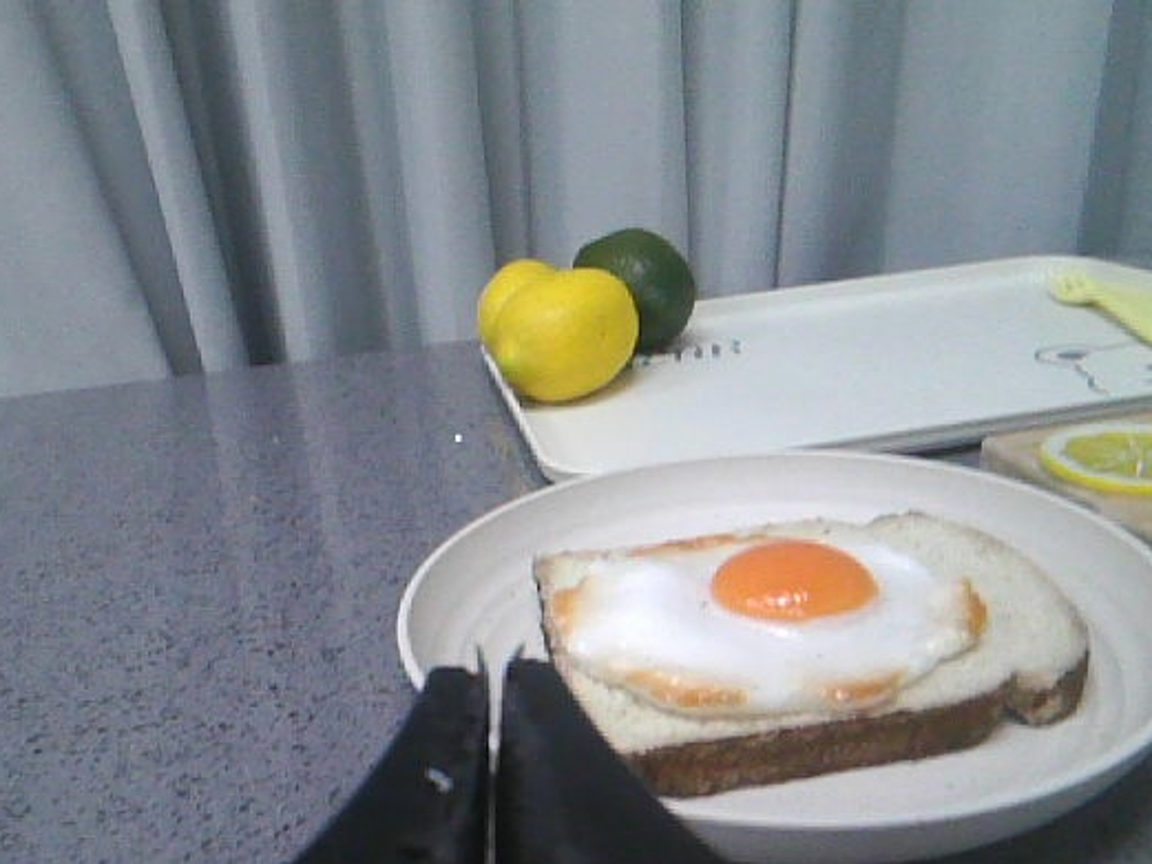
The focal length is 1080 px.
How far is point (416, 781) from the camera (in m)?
0.09
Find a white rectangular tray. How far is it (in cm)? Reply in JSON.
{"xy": [934, 359], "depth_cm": 55.3}
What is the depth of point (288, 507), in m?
0.46
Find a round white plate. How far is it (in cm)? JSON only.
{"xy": [467, 606], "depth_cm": 32.7}
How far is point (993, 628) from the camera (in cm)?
27.5
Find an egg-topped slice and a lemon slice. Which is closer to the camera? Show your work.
Egg-topped slice: at (717, 628), depth ≈ 27.4 cm
Lemon slice: at (1111, 458), depth ≈ 36.5 cm
Comparison: 27.4 < 36.5
Closer: egg-topped slice
